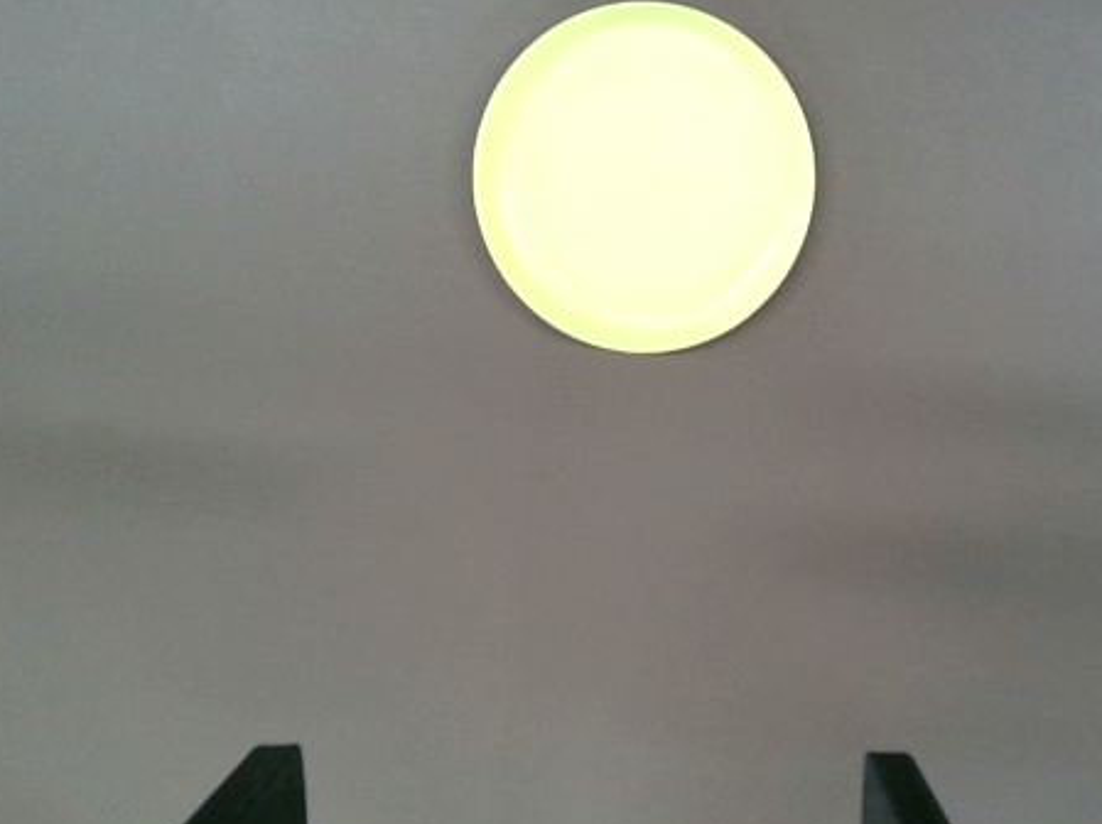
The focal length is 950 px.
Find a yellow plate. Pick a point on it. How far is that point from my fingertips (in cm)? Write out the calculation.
Where the fingertips would meet: at (594, 776), depth ≈ 16.4 cm
Yellow plate: at (646, 175), depth ≈ 52.2 cm
Ahead = object depth - fingertip depth = 52.2 - 16.4 = 35.8 cm
Right of the fingertips ≈ 0.5 cm
Down from the fingertips ≈ -20.0 cm
Total distance = √(ahead² + right² + down²) = √(35.8² + 0.5² + (-20.0)²) = 41.0 cm
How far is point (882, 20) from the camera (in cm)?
50.2
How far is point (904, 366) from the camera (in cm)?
55.2
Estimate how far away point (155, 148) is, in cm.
52.6
